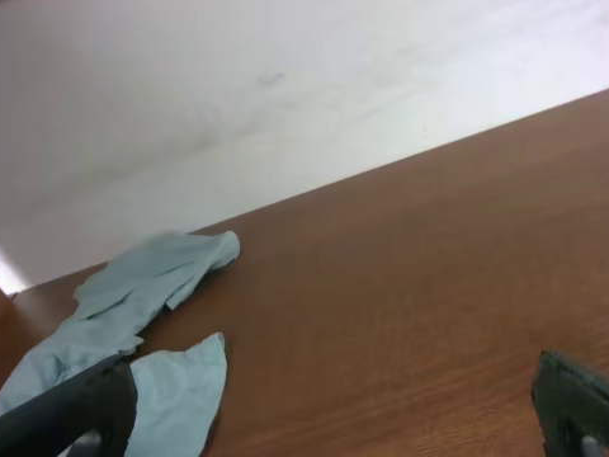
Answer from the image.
- Let me know the depth of the T-shirt at x=140, y=317.
- Around 45.9 cm
- Where along the depth axis is point x=412, y=234, counting from the camera?
- Around 43.3 cm
- Find the depth of point x=358, y=297.
- Around 37.9 cm
- Taking depth into account, what's the distance between point x=358, y=297 and point x=561, y=207?
- Around 21.7 cm
